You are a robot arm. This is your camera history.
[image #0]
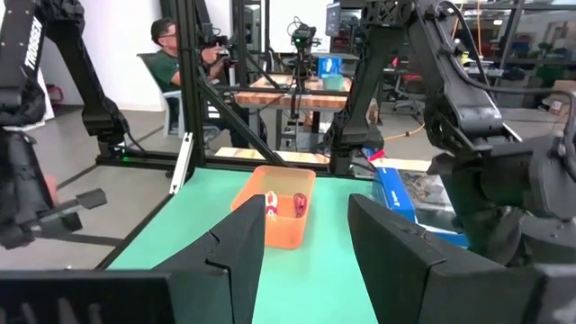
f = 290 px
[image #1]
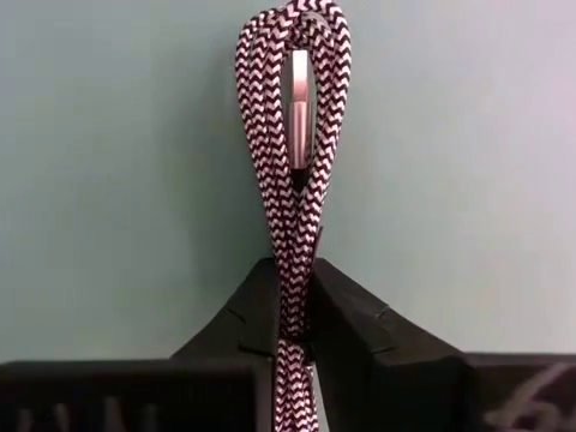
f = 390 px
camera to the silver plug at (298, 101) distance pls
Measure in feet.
Around 0.3 ft

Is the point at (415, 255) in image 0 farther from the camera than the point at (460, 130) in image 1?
No

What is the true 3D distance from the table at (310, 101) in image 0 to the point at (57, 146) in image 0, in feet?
Around 10.3 ft

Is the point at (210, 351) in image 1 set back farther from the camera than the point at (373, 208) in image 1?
No

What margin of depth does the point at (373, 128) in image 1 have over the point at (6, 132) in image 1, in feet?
Around 0.1 ft

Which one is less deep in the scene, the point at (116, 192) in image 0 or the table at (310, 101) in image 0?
The table at (310, 101) in image 0

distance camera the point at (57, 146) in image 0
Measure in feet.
Around 10.5 ft

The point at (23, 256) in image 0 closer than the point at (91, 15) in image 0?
Yes

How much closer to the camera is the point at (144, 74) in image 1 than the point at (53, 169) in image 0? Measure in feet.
8.4 ft

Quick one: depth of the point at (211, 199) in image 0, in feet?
Around 2.0 ft

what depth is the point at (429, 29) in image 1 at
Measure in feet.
Around 0.4 ft

